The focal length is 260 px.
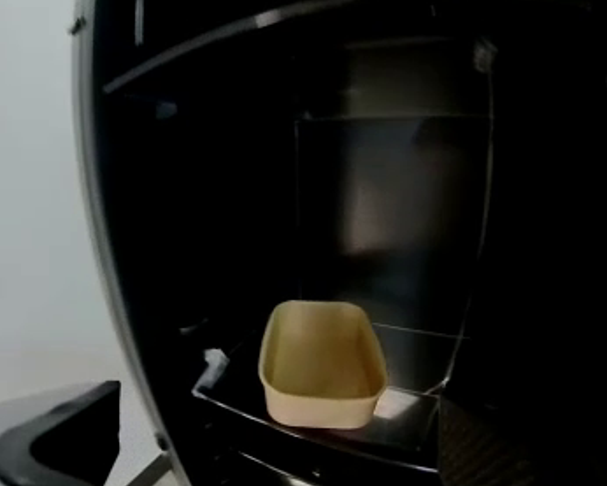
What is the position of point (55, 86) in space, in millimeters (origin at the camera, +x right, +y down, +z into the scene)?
(-439, -301, 329)

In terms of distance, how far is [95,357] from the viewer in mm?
435

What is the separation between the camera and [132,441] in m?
0.49

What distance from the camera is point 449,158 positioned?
0.34m

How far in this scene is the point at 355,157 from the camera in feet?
1.28

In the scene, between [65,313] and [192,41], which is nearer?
[192,41]

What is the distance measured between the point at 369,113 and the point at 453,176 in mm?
146

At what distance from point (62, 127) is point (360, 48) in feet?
1.73

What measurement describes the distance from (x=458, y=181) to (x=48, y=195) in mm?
663

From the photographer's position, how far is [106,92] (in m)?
0.14

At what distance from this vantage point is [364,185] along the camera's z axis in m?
0.40

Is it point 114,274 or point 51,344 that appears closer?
point 114,274

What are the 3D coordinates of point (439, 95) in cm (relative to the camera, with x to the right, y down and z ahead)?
(18.5, -19.9, 32.3)

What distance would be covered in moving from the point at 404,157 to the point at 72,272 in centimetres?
61.2

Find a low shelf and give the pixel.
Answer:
[409, 418]

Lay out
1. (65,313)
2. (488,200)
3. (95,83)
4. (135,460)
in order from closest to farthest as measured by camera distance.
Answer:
(95,83) < (488,200) < (65,313) < (135,460)

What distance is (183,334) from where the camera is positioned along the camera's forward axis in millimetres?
235

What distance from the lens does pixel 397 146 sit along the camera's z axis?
0.36m
